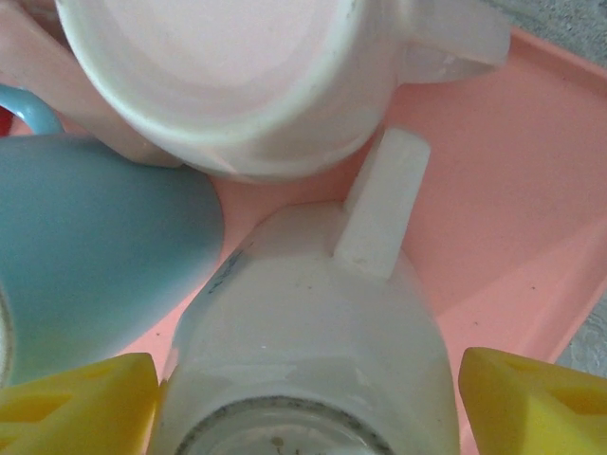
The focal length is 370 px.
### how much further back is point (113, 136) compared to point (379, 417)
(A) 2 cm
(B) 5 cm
(B)

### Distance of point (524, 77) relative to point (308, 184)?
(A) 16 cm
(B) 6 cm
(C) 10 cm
(C)

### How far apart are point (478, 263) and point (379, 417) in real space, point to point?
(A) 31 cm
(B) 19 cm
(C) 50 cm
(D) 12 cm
(D)

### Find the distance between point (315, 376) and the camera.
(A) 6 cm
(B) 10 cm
(A)

